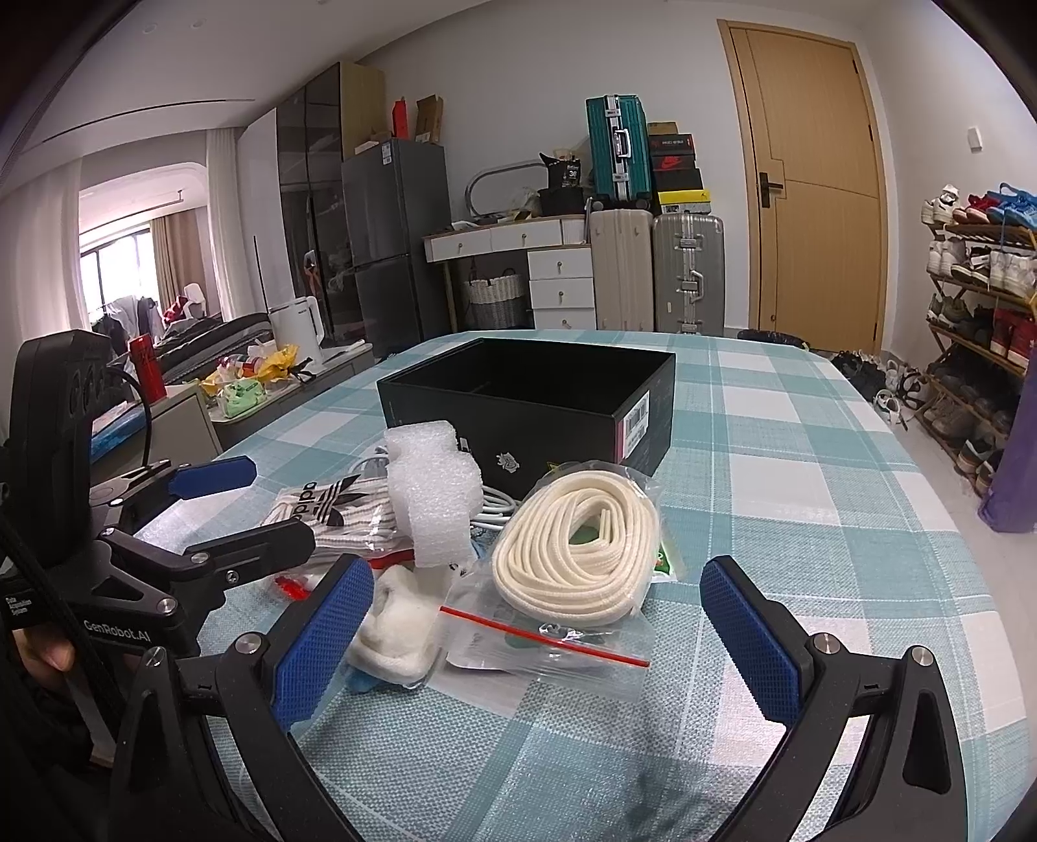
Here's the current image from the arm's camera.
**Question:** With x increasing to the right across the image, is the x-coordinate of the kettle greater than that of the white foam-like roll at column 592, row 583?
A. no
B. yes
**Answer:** A.

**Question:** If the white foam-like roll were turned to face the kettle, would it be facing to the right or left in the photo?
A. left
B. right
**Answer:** A.

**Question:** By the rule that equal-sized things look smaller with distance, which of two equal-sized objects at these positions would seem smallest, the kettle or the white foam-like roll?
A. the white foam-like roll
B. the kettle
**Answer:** B.

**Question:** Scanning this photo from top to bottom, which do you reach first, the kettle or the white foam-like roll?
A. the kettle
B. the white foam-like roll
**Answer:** A.

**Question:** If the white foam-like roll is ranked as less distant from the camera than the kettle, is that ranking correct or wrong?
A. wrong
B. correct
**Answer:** B.

